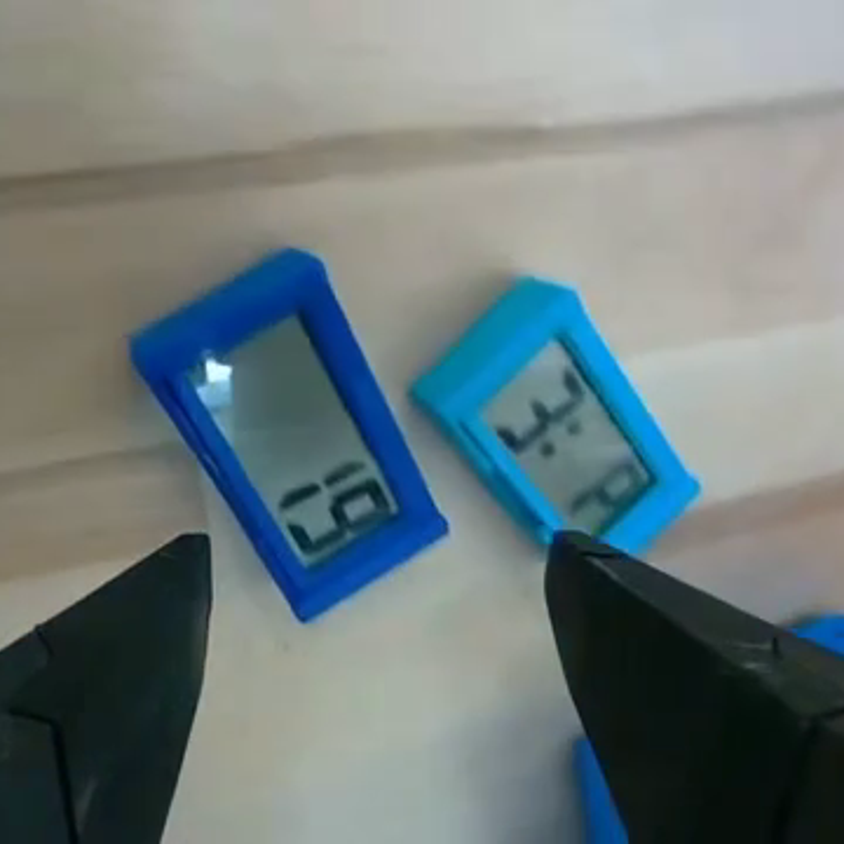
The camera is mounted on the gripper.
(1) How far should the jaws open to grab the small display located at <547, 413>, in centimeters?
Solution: About 2.1 cm.
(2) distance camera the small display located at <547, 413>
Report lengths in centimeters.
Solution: About 15.2 cm.
